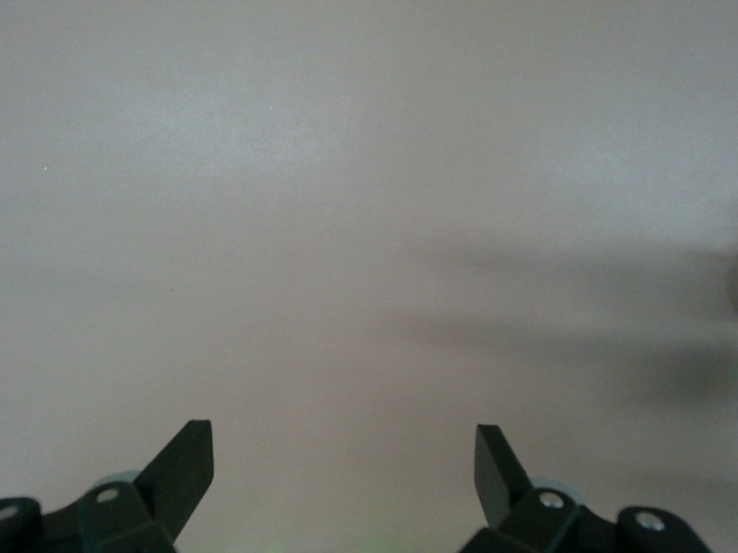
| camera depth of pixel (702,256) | 55 centimeters |
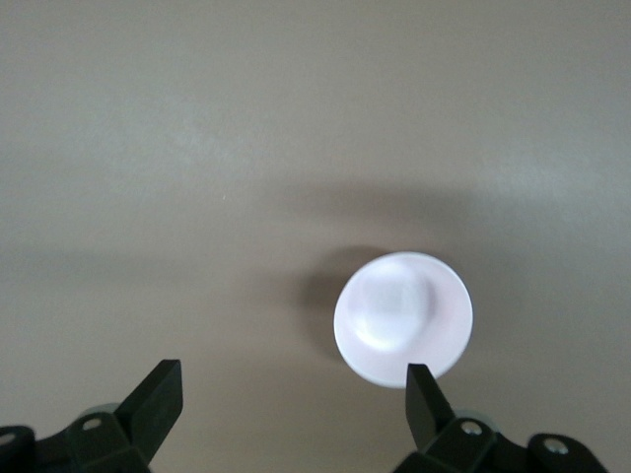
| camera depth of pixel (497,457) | 10 centimeters |
